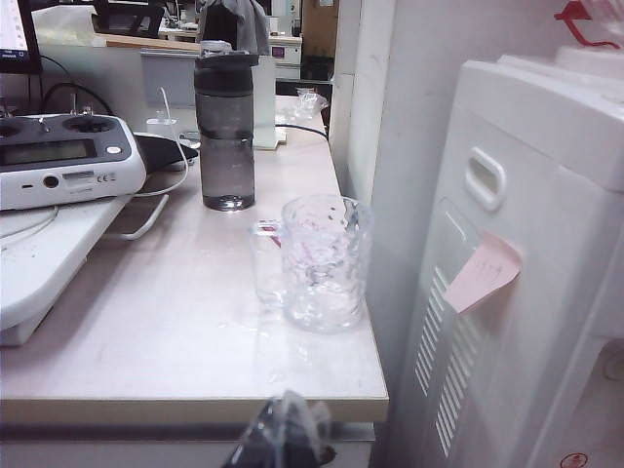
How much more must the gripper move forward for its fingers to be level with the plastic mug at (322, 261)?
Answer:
roughly 0.228 m
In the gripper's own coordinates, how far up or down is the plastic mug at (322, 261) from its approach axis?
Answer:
0.106 m down
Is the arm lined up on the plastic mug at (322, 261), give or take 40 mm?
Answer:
no
